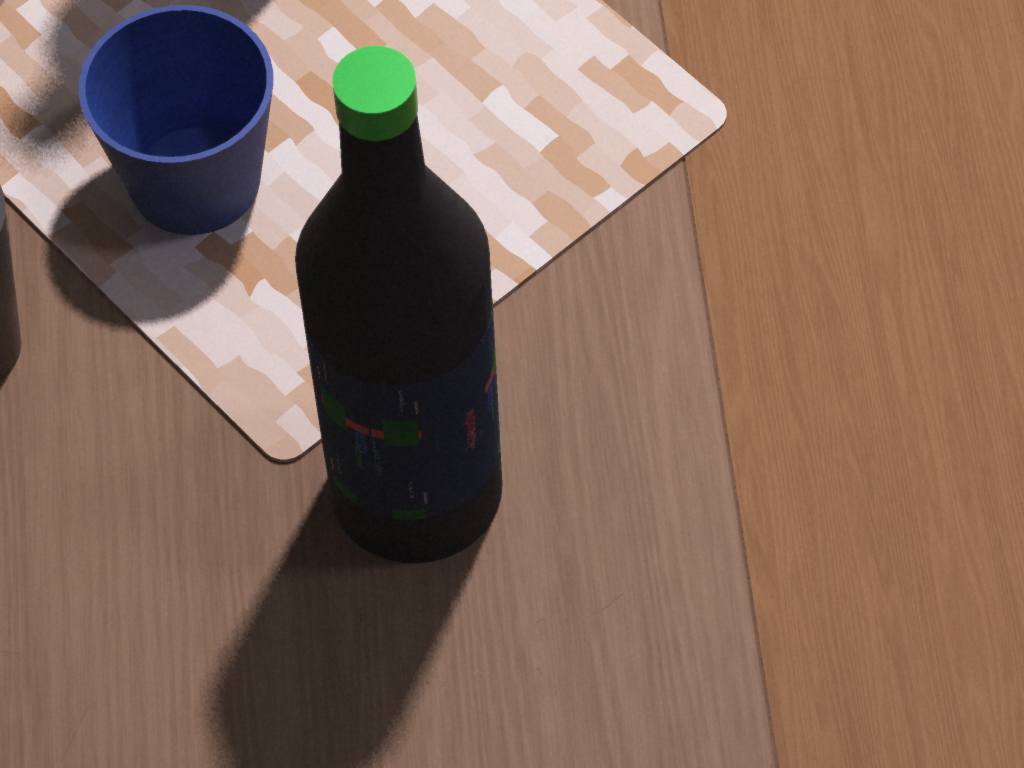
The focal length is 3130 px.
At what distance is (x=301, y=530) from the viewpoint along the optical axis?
136.8 cm

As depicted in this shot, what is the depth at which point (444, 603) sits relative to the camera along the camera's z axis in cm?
134.8

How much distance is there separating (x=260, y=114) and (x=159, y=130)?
0.318 ft

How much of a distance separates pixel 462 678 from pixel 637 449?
0.135m

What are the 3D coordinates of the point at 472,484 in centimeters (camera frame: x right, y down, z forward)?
(-1.7, 4.2, 132.0)

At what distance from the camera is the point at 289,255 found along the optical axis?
1439 millimetres

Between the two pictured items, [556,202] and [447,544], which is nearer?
[447,544]

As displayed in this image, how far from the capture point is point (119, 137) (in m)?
1.439

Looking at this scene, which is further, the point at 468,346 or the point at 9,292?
the point at 9,292

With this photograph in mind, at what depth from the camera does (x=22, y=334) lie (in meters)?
1.424

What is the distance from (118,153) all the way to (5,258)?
0.246 feet

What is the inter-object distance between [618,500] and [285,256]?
0.651ft

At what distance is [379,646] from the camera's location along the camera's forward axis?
1.338 metres

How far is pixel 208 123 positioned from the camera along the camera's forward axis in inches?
57.85

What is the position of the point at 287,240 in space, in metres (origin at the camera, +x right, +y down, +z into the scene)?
(-0.104, -0.066, 1.443)

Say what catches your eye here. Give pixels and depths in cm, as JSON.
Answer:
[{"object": "bottle", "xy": [399, 330], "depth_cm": 119.7}]

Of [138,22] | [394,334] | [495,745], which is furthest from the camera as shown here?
[138,22]

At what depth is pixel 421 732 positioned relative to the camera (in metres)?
1.317
